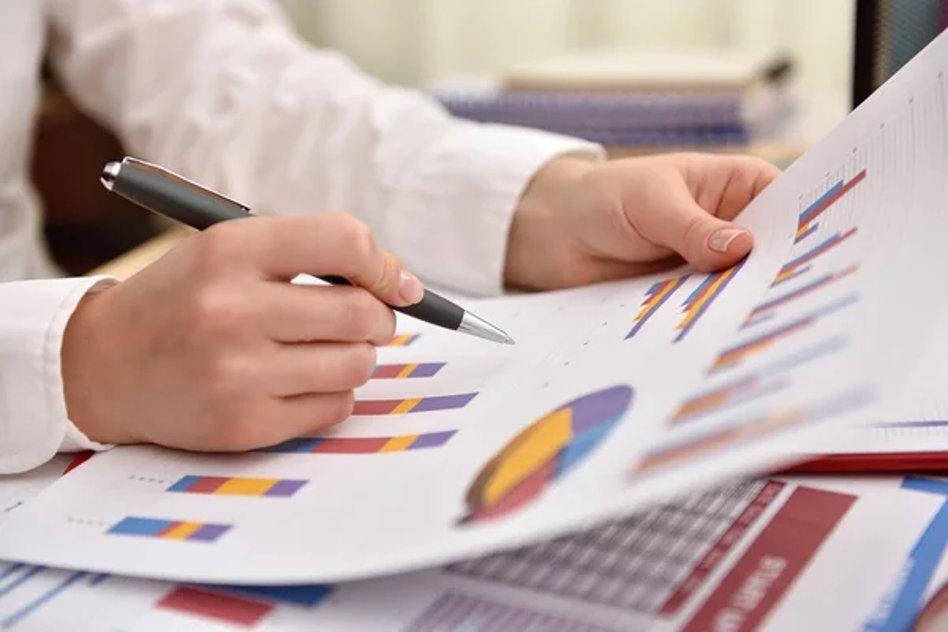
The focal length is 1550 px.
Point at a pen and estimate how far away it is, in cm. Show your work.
Location: (221, 207)
Edges: (108, 166), (512, 343)
Apparent size = √((512 − 108)² + (343 − 166)²) = 441 px
Real size ≈ 13.2 cm
Distance = focal length × real size ÷ apparent size = 1550 × 13.2 ÷ 441 = 46.4 cm
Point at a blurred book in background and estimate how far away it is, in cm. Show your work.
Location: (637, 100)
Edges: (432, 90), (795, 100)
Apparent size = √((795 − 432)² + (100 − 90)²) = 363 px
Real size ≈ 19.3 cm
Distance = focal length × real size ÷ apparent size = 1550 × 19.3 ÷ 363 = 82.4 cm
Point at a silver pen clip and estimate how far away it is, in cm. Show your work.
Location: (163, 173)
Edges: (108, 165), (248, 207)
Apparent size = √((248 − 108)² + (207 − 165)²) = 146 px
Real size ≈ 4.3 cm
Distance = focal length × real size ÷ apparent size = 1550 × 4.3 ÷ 146 = 45.7 cm
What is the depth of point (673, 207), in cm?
53.3
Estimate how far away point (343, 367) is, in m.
0.450
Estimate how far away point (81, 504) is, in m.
0.429
